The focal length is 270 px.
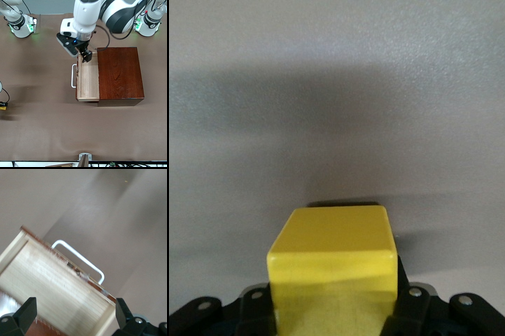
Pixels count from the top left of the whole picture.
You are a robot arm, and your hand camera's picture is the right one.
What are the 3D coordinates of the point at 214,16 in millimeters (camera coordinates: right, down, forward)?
(-56, -69, 128)

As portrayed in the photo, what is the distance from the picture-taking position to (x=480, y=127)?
0.434ft

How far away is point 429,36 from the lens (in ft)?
0.400

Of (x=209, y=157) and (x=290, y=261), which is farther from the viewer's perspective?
(x=209, y=157)

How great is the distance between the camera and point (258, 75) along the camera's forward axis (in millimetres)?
134

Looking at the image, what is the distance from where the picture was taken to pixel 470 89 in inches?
5.01

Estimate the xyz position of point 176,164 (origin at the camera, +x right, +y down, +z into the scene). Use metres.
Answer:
(-0.085, -0.002, 0.151)

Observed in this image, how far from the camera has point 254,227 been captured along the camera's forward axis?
0.159 meters

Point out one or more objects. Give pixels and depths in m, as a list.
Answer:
- yellow block [334,255]: 0.104 m

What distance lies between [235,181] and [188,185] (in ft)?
0.088

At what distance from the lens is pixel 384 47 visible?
12.5 centimetres

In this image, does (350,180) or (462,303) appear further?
(350,180)

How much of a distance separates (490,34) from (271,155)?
12.2cm

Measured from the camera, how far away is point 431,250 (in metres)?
0.155

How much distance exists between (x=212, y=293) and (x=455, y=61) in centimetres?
19.3

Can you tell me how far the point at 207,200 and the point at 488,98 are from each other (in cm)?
15.8

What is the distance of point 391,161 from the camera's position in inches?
5.56
